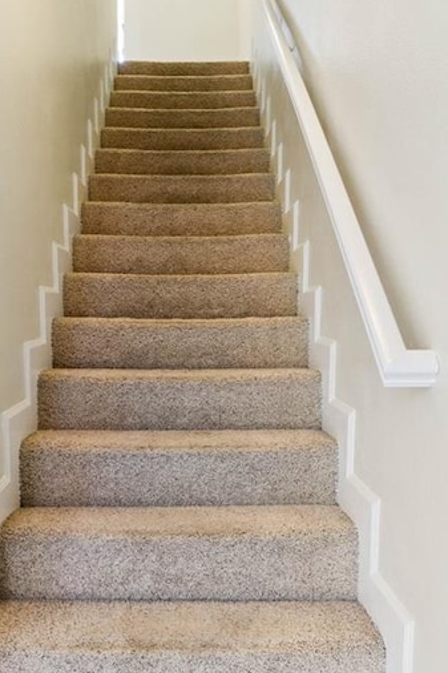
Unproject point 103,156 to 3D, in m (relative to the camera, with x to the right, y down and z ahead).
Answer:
(-0.62, -0.92, 3.34)

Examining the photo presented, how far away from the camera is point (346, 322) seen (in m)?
1.91

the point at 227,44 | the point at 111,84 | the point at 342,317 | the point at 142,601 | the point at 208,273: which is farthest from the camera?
the point at 227,44

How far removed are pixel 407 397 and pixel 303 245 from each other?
4.01 feet

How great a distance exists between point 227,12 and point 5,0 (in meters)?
4.40

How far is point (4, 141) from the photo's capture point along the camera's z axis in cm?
172

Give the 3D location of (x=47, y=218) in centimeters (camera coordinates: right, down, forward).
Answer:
(-63, -42, 230)

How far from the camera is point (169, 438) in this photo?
6.44 feet

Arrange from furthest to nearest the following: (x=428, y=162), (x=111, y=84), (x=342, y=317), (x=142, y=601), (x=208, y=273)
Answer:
(x=111, y=84) → (x=208, y=273) → (x=342, y=317) → (x=142, y=601) → (x=428, y=162)

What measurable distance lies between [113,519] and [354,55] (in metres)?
1.39

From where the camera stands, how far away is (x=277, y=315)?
2.54m

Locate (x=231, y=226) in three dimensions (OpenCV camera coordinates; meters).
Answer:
(0.03, -0.49, 2.95)

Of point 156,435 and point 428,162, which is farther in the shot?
point 156,435

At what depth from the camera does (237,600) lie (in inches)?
64.4

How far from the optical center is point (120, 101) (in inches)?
160

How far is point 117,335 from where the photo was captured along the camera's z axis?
233cm

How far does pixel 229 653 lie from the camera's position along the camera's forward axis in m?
1.42

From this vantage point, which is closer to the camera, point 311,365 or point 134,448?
point 134,448

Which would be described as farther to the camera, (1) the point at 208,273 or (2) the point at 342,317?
(1) the point at 208,273

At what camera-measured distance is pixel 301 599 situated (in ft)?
5.40

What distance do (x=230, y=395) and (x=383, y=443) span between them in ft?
2.25

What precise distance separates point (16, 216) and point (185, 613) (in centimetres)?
117

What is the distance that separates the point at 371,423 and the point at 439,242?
56 cm
